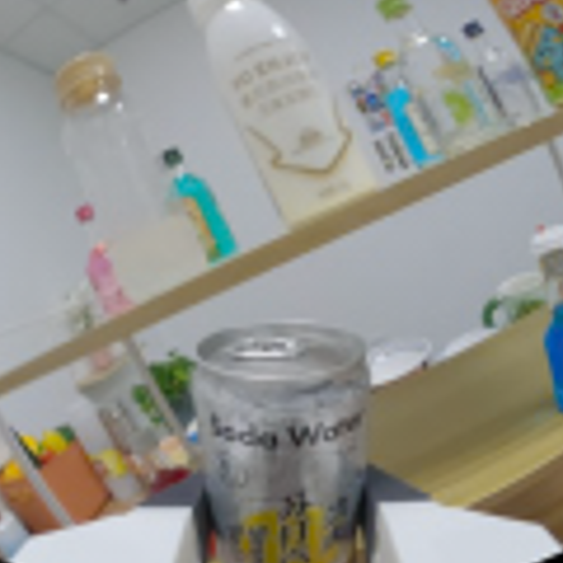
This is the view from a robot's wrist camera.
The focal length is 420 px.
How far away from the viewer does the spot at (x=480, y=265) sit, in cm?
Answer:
195.1 cm
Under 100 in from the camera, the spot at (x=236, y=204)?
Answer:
Yes
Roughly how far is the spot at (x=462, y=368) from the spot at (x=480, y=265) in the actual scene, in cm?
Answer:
184.4 cm
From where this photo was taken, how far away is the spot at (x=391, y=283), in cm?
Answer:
200.0 cm
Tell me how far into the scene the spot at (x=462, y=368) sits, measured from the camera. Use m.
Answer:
0.334 m
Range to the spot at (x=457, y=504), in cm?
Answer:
18.4 cm
